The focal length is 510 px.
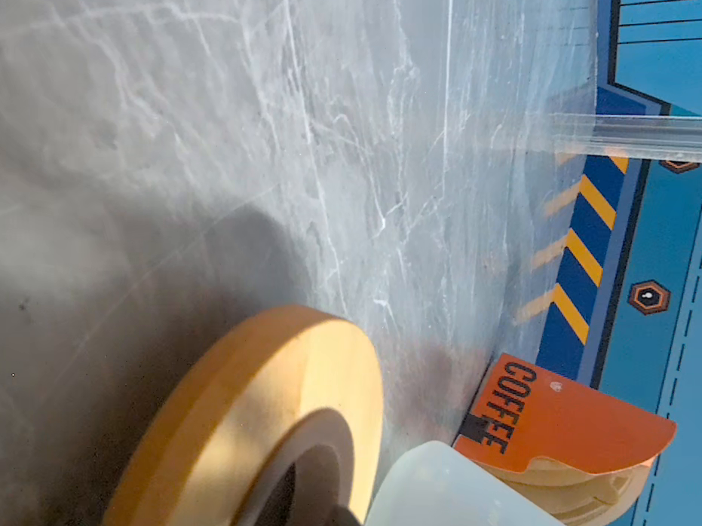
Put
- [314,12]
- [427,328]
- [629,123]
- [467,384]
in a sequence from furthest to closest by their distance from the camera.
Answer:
1. [629,123]
2. [467,384]
3. [427,328]
4. [314,12]

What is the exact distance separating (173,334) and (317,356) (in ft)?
0.103

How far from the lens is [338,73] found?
150 mm

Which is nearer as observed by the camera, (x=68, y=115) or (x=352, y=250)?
(x=68, y=115)

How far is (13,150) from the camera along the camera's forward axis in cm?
6.5

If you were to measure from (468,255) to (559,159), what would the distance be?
1.026 ft

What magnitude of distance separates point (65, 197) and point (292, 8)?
0.246ft

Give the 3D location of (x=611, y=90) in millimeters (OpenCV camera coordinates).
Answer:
(343, -227, 834)

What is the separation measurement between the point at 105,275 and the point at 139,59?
0.122 feet

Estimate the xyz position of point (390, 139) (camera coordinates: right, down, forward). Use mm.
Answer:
(12, -42, 194)

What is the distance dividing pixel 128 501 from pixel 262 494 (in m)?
0.030

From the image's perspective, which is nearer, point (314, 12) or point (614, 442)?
point (314, 12)

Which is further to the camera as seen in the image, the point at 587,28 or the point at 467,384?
the point at 587,28

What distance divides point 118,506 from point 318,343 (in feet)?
0.163

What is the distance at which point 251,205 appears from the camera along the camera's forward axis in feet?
0.405

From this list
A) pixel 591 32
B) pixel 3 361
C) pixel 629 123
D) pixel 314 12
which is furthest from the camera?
pixel 629 123

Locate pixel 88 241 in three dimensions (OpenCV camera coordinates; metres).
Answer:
(-0.046, -0.004, 0.081)

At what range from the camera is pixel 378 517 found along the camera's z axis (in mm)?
255

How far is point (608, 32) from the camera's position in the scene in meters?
0.710

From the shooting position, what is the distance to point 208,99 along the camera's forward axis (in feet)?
0.334

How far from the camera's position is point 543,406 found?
43.9 cm

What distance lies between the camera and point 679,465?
80.7 cm

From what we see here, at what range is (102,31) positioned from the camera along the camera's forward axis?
0.076 metres
